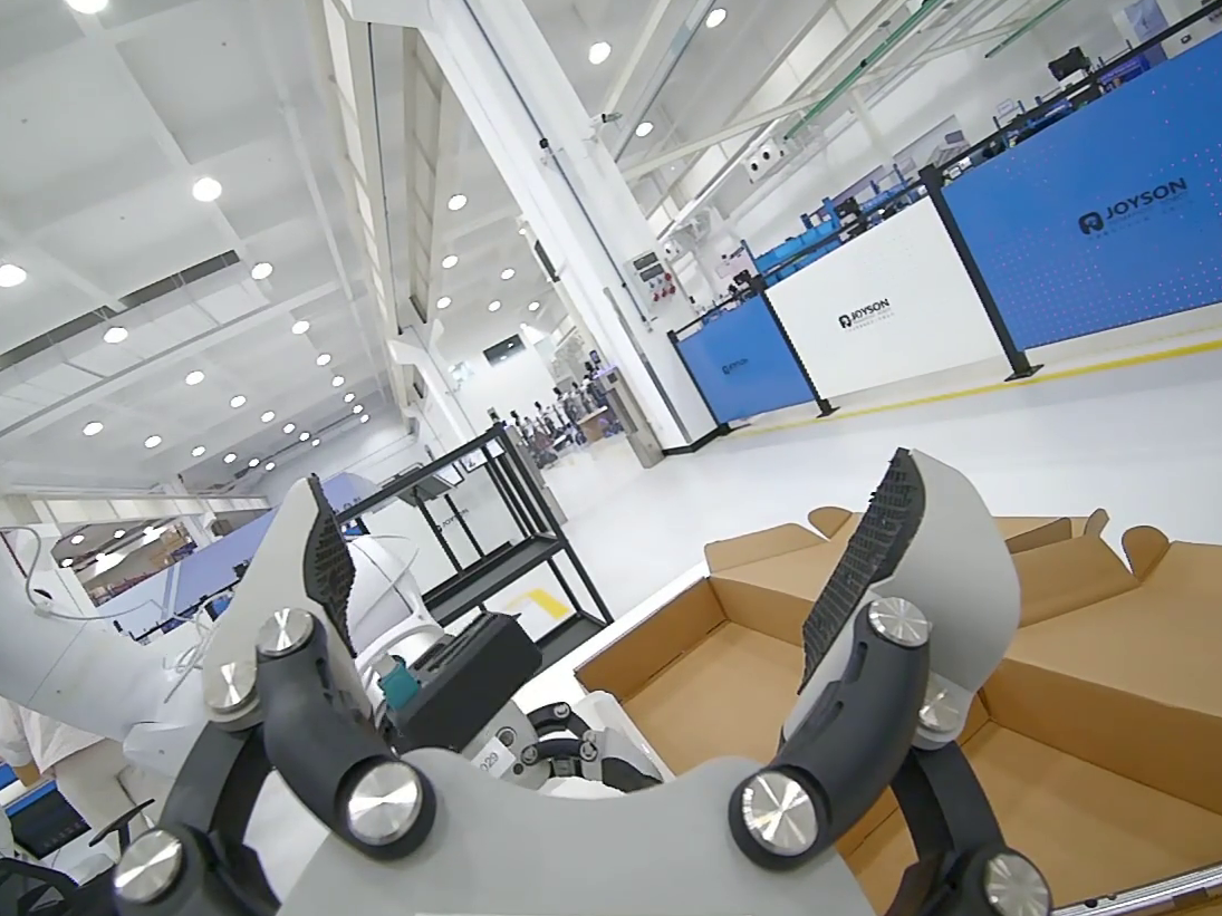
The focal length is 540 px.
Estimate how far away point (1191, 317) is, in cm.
190.6
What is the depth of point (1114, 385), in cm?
192.2
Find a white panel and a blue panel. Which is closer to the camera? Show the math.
White panel: pixel (878, 309), depth ≈ 283.1 cm
Blue panel: pixel (1146, 205), depth ≈ 182.7 cm
Compare the depths: 182.7 < 283.1
Closer to the camera: blue panel
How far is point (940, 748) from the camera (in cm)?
7.6
